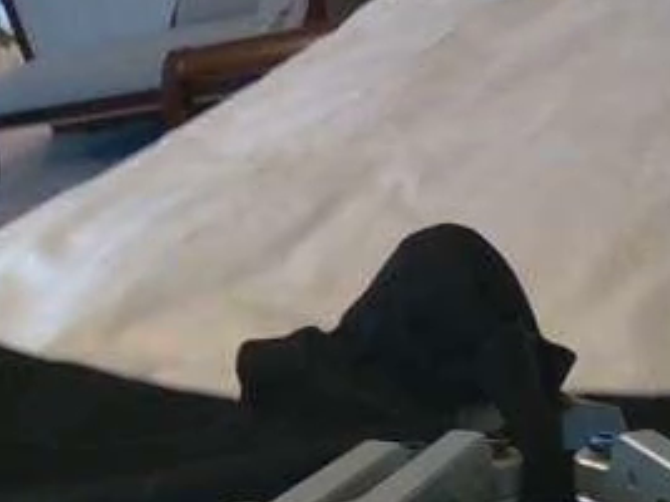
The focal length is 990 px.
Operator: Tell me how far into the scene the point at <385, 114> sits, measured from the camera. (in m)
Robot: 0.885 metres
Operator: Looking at this photo, what's the depth of the point at <56, 161>, in m?
Robot: 4.173 metres
Operator: At what distance from the camera does the point at <616, 151> appear, in m?
Robot: 0.653 metres
Operator: Find the real distance, not the image one, between the point at <56, 161> and the point at <616, 151>. (in m)
Robot: 3.764 metres
Operator: Can you tell if the point at <450, 209> is more than 0.42 metres away from the camera?
Robot: yes
Operator: Tell me the distance from the camera to the point at <262, 114>. (in m)
Robot: 1.067 metres
Operator: depth from camera for the point at <219, 141>
(in m)
Robot: 1.017 metres
Operator: Guess how far the point at <257, 209> is from the lens. (in m)
Robot: 0.724 metres
